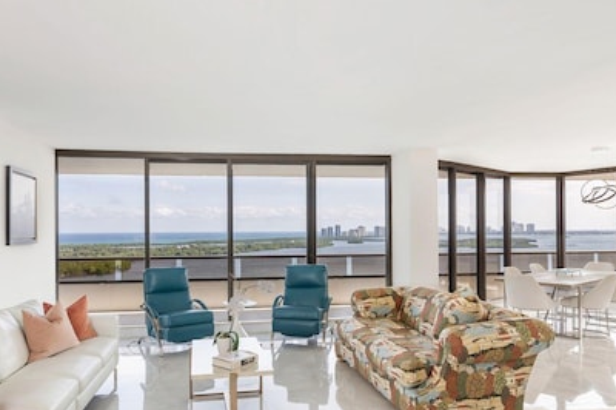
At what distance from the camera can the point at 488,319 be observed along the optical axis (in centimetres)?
368

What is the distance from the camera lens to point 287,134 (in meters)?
5.51

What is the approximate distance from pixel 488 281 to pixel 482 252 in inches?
43.0

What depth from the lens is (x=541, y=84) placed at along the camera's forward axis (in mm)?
3820

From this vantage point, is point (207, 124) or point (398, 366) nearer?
point (398, 366)

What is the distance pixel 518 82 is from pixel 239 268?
4.41 metres

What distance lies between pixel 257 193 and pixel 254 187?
106 mm

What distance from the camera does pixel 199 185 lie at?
6725 mm

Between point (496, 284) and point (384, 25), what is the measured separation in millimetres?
7890

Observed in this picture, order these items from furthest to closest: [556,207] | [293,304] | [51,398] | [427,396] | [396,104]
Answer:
[556,207], [293,304], [396,104], [427,396], [51,398]

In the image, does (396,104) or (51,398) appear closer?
(51,398)

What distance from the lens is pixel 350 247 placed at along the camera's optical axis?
25.6 feet

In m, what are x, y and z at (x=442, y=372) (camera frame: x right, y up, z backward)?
(0.97, -1.23, -3.33)

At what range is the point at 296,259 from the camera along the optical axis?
23.7 ft

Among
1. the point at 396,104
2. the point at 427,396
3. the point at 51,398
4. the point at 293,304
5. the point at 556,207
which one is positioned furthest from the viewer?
the point at 556,207

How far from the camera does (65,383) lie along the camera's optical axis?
300 cm

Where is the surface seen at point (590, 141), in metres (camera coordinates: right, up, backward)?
(3.67, 0.82, -6.31)

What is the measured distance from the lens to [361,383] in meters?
4.45

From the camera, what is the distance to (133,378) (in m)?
4.44

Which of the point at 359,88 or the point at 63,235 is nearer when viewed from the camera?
the point at 359,88

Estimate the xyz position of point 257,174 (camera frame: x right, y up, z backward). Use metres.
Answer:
(-0.80, 0.45, -6.92)

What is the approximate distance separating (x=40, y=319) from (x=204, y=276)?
12.0 ft

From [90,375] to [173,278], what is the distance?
2.40 meters
